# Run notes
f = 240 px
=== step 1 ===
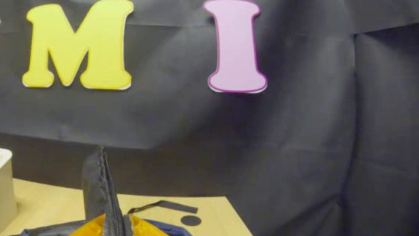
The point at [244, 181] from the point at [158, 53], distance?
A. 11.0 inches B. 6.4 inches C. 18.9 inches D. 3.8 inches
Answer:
C
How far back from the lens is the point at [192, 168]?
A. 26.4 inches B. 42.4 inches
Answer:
A
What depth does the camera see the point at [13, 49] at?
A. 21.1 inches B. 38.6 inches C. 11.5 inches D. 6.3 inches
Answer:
A
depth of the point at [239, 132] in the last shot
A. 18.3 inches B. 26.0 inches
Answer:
B
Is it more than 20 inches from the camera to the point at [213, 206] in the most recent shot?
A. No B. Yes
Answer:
B
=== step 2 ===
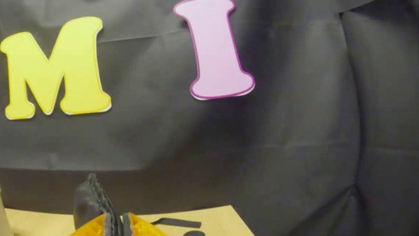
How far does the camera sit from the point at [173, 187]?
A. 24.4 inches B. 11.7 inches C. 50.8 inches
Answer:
A
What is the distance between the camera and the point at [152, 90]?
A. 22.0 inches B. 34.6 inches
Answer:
A
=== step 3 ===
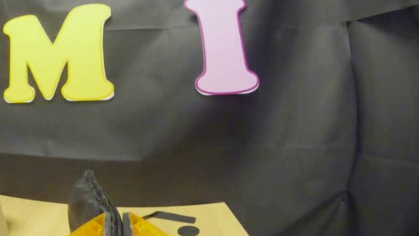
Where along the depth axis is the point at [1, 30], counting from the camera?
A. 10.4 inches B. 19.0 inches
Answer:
B
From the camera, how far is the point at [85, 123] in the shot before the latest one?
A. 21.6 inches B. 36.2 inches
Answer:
A
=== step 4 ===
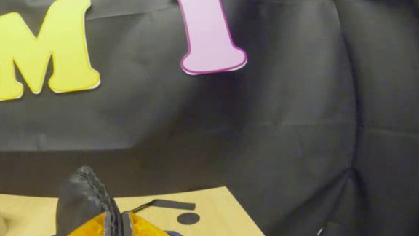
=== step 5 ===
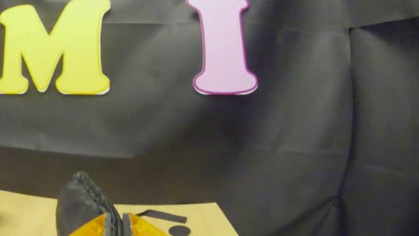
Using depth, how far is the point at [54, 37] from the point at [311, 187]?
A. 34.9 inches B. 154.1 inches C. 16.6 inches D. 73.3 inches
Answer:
A
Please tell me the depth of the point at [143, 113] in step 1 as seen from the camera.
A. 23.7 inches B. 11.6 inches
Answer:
A
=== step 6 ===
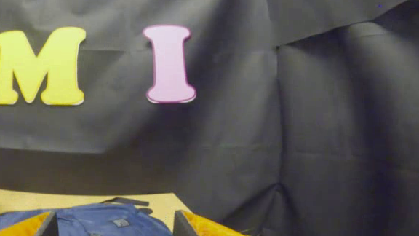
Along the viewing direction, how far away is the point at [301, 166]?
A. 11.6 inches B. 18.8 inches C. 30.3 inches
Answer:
C
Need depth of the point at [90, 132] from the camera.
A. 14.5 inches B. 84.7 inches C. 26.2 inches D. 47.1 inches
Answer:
C
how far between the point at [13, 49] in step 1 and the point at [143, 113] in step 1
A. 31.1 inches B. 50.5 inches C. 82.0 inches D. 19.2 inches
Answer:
D
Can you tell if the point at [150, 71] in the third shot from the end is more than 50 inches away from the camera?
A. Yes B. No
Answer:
B
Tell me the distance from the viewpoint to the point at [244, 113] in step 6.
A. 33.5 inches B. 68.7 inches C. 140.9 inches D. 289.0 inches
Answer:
A
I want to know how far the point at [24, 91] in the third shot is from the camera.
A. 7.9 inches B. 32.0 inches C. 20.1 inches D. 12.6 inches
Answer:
C
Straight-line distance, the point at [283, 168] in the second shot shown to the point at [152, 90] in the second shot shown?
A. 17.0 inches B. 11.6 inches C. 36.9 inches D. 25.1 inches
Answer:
A
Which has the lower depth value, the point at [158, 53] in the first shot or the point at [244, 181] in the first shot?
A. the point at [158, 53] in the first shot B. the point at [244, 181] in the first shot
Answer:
A
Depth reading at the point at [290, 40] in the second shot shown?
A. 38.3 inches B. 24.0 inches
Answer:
B
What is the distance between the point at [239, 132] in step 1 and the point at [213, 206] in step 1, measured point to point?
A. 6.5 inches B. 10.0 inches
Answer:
B
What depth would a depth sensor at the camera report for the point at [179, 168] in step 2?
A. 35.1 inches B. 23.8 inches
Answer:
B
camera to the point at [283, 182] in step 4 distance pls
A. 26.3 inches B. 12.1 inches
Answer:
A
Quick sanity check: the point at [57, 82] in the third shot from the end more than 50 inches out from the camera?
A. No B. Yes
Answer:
A
